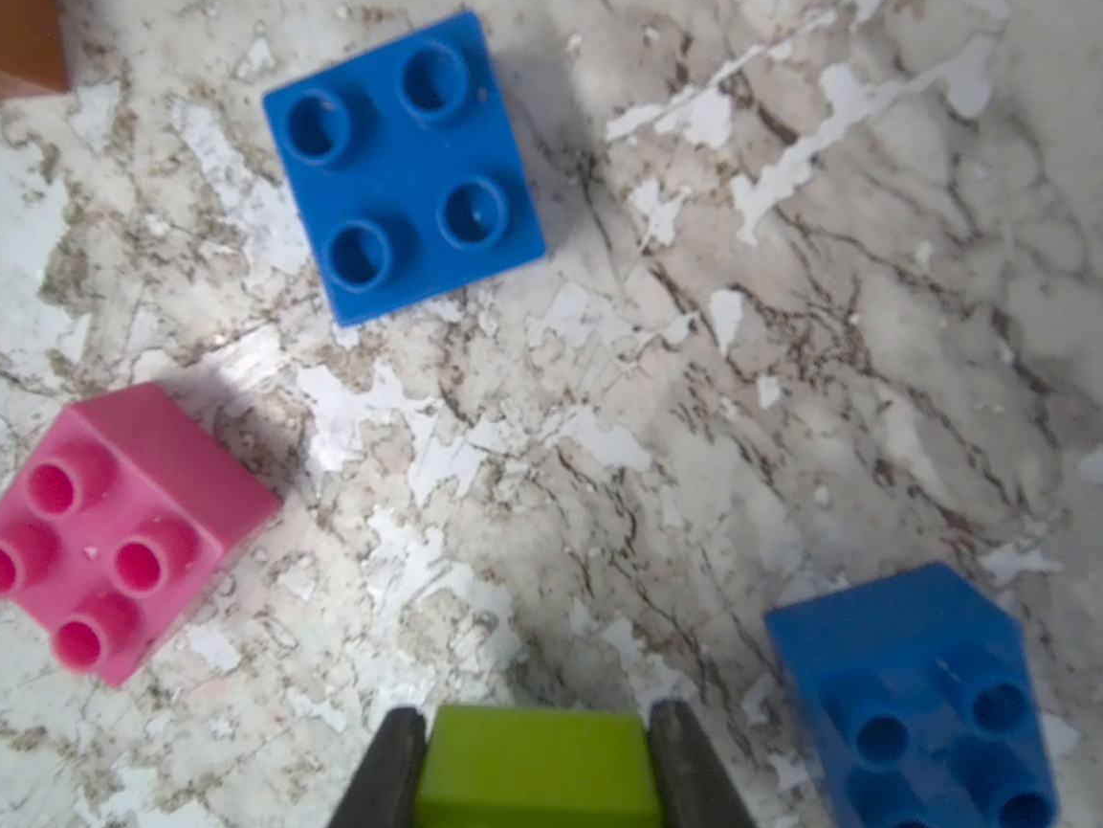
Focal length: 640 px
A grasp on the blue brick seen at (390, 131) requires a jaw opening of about 31 millimeters.
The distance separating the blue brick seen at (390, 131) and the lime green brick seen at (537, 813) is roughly 83 millimeters.
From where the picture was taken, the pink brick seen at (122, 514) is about 98 millimeters away.
